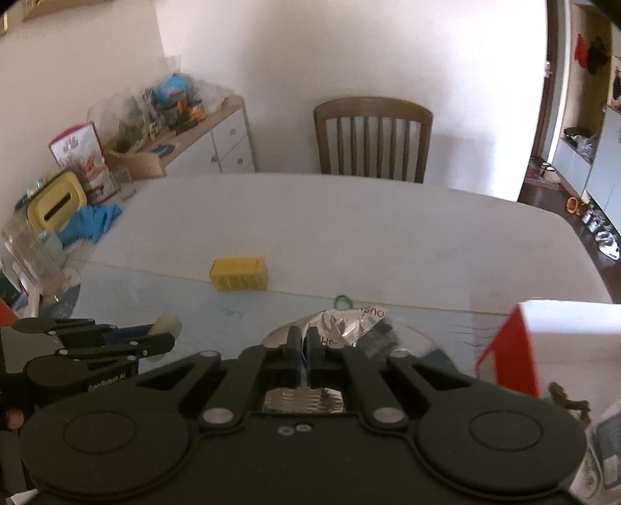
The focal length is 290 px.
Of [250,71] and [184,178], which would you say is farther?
[250,71]

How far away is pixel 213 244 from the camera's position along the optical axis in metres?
0.45

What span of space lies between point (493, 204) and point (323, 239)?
0.34 meters

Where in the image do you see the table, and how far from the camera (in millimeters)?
[349,233], 436 millimeters

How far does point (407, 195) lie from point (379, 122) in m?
0.67

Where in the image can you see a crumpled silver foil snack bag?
(351,323)

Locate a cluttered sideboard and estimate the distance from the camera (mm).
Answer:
[175,128], 890 mm

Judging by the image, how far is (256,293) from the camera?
1.219ft

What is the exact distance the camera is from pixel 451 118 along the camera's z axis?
953mm

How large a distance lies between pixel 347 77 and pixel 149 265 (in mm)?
987

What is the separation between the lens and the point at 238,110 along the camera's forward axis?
105.4cm

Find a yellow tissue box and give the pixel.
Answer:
(54,204)

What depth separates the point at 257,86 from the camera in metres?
1.03

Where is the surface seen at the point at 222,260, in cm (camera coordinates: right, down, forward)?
(-11.0, -0.6, 37.5)

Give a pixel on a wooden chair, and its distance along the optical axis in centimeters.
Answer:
(373, 140), 105.9 centimeters

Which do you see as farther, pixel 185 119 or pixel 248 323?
pixel 185 119

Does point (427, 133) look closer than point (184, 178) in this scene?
No

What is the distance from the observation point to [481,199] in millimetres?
472

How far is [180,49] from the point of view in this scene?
925 mm

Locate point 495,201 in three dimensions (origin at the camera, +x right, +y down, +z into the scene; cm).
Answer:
(37.3, -12.6, 46.8)

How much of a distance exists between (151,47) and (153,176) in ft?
2.47

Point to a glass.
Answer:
(33, 256)

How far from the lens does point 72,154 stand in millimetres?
528
